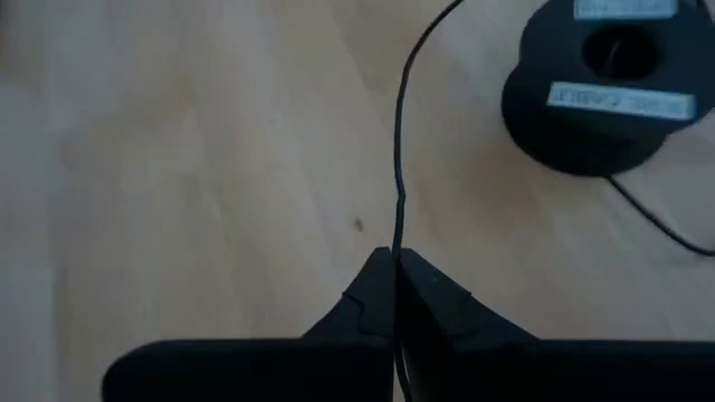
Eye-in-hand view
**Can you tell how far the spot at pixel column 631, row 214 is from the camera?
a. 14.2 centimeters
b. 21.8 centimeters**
a

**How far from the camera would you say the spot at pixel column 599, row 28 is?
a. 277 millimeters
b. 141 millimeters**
b

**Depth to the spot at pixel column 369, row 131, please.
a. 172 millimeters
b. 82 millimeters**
a

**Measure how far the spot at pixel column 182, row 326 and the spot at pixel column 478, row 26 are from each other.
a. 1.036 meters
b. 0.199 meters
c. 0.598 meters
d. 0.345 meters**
b

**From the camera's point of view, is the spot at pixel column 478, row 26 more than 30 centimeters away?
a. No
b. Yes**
a

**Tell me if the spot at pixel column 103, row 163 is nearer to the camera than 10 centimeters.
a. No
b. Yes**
a

